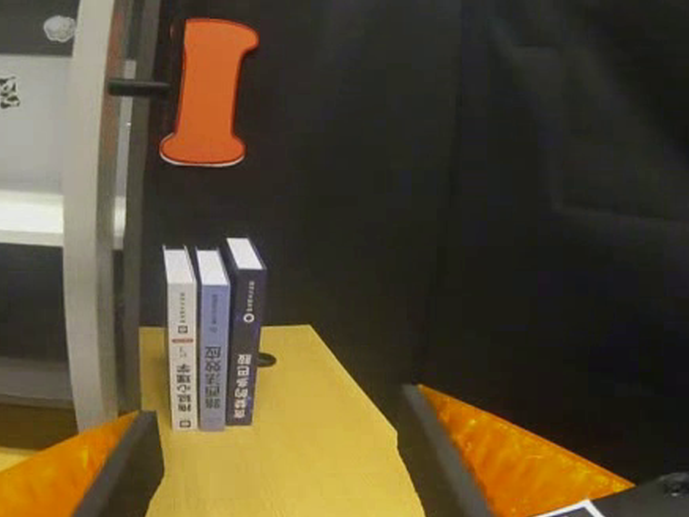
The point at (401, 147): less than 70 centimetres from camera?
no
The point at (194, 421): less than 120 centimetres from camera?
yes
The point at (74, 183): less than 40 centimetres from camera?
yes
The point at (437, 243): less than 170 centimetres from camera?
yes
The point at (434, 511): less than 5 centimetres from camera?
no
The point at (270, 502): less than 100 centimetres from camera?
yes
